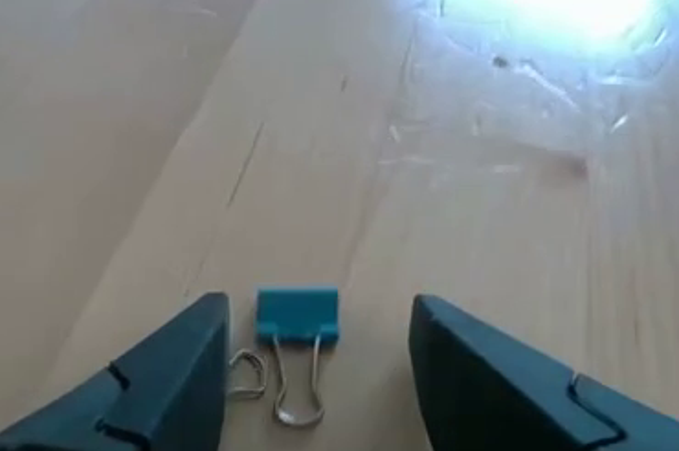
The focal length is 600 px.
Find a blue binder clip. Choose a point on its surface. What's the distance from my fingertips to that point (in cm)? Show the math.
Where the fingertips would meet: pixel (309, 326), depth ≈ 11.0 cm
Blue binder clip: pixel (296, 308), depth ≈ 10.7 cm
Forward = object depth − fingertip depth = 10.7 − 11.0 = -0.3 cm
Right of the fingertips ≈ -0.3 cm
Down from the fingertips ≈ -0.4 cm
Straight-line distance = √(forward² + right² + down²) = √((-0.3)² + (-0.3)² + (-0.4)²) = 0.6 cm
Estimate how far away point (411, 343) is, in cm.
9.9
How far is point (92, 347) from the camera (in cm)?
10.3
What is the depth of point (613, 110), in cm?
13.9
